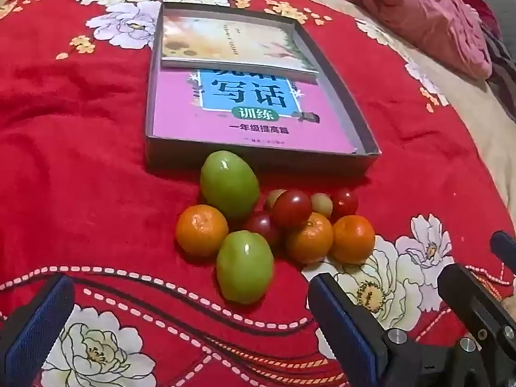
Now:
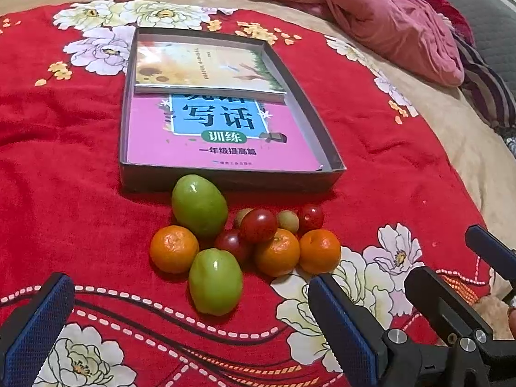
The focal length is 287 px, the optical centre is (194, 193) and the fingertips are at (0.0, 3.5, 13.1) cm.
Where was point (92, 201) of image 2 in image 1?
[115, 177]
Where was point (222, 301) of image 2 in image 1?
[250, 288]
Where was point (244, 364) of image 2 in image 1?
[270, 356]
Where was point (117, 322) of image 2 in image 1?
[138, 308]
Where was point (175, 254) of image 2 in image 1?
[203, 236]
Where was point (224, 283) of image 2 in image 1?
[253, 269]
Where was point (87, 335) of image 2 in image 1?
[104, 321]
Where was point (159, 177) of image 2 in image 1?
[187, 153]
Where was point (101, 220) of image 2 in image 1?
[125, 198]
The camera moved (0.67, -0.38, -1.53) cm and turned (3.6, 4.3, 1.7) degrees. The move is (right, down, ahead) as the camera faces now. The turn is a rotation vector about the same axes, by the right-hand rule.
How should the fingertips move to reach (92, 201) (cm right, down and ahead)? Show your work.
In image 1: (115, 177)
Lens distortion: small
With the camera's turn undone = (115, 177) rotated by (-3.6, -4.3, -1.7) degrees = (91, 198)
Shift in y = 198 - 201 = -3 px, too small to triangulate
Depth ≈ 23.6 cm
Right of the camera ≈ -8.8 cm
Down from the camera ≈ 0.6 cm
From the fingertips = (right, down, depth) - fingertips = (-8.8, 0.6, 23.6) - (0.0, 3.5, 13.1) = (-8.8, -2.9, 10.5) cm
Between the fingers? no
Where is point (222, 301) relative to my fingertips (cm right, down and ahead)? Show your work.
In image 1: (250, 288)
Lens distortion: too large to triangulate
Depth ≈ 19.3 cm
Right of the camera ≈ 2.0 cm
Down from the camera ≈ 7.7 cm
From the fingertips = (right, down, depth) - fingertips = (2.0, 7.7, 19.3) - (0.0, 3.5, 13.1) = (2.0, 4.2, 6.2) cm
Between the fingers? no
